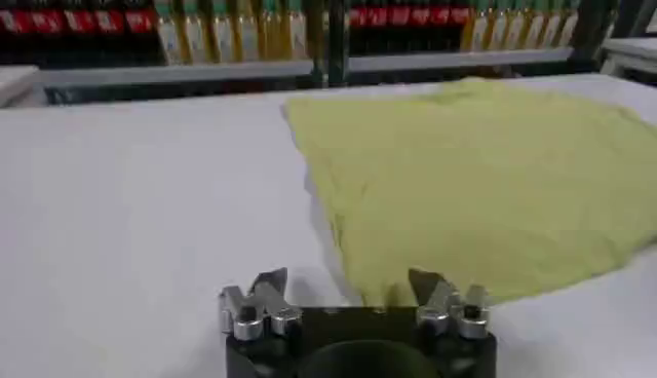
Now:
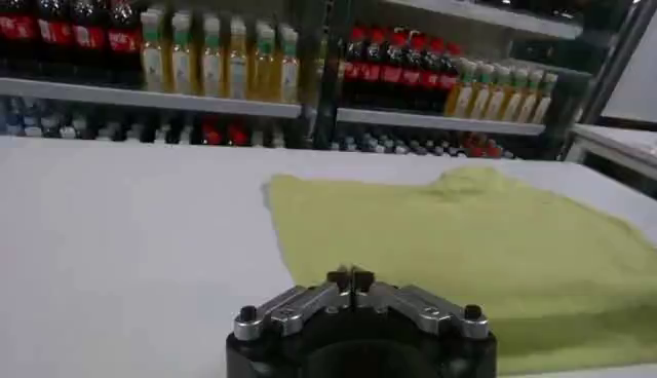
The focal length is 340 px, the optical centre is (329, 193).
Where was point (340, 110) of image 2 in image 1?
[351, 59]
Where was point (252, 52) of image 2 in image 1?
[259, 14]
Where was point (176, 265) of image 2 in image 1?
[205, 180]
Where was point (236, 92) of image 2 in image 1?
[249, 56]
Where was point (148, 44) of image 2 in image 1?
[162, 20]
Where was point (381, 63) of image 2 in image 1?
[387, 4]
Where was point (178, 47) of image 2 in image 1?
[189, 19]
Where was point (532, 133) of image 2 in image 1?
[559, 57]
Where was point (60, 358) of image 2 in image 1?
[126, 239]
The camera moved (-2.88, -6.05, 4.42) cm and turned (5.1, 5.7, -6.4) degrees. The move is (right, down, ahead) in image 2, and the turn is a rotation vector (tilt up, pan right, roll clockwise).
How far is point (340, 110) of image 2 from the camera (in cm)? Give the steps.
Match in image 1: (351, 59)
Lens distortion: small
Corrected for the turn = (351, 59) rotated by (-5.1, -5.7, 6.4) degrees = (330, 95)
Disparity in y = 95 − 110 = -15 px
Pixels from centre = 95 − 193 = -98 px
Depth = (focal length × move down − pixels from centre × move ahead) ÷ disparity = (340 × (-6.05) − (-98) × 4.42) ÷ (-15) = (-2057 − (-433.16)) ÷ (-15) = -1623.84 ÷ (-15) = 108.3 cm
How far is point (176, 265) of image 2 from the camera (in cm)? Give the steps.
Match in image 1: (205, 180)
Lens distortion: small
Corrected for the turn = (205, 180) rotated by (-5.1, -5.7, 6.4) degrees = (166, 194)
Disparity in y = 194 − 265 = -71 px
Pixels from centre = 194 − 193 = 1 px
Depth = (focal length × move down − pixels from centre × move ahead) ÷ disparity = (340 × (-6.05) − 1 × 4.42) ÷ (-71) = (-2057 − 4.42) ÷ (-71) = -2061.42 ÷ (-71) = 29.0 cm
